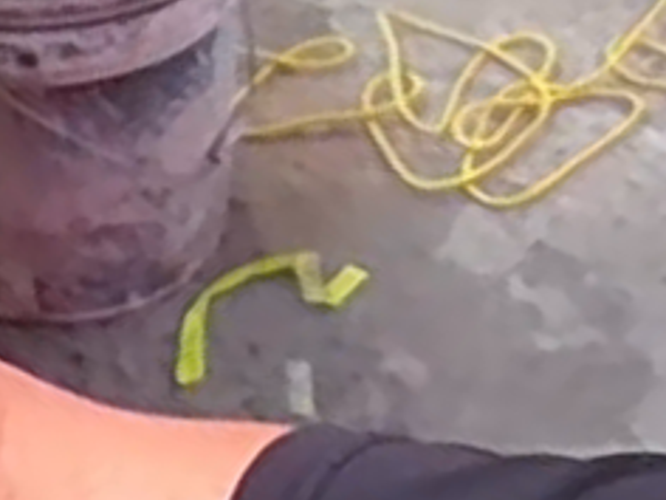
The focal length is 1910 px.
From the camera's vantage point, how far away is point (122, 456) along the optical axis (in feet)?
1.153

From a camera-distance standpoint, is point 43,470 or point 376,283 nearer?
point 43,470

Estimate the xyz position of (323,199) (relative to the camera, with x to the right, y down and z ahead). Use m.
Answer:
(-0.008, -0.040, 1.506)

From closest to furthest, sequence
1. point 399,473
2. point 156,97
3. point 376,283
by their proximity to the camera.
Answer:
point 399,473 → point 156,97 → point 376,283

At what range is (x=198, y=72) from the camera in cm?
131.1

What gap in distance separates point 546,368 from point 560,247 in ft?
0.442

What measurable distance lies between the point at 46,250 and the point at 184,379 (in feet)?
0.456

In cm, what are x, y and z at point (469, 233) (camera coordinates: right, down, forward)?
(10.2, -1.3, 145.6)

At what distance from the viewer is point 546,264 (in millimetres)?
1436

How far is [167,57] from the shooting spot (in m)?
1.275

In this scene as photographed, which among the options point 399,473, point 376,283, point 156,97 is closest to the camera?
point 399,473

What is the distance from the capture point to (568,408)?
4.385ft

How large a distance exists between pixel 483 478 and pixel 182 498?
0.053m

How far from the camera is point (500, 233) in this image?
146.2 cm

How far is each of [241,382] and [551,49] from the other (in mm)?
464

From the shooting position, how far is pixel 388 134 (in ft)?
5.184

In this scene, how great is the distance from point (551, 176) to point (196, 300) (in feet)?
1.036

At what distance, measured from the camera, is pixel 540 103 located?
63.19 inches

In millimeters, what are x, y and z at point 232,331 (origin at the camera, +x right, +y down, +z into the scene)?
(-74, 60, 1412)

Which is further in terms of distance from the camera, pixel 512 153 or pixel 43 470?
pixel 512 153

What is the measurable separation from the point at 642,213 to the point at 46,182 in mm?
479

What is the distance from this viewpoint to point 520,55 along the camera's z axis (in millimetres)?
1670
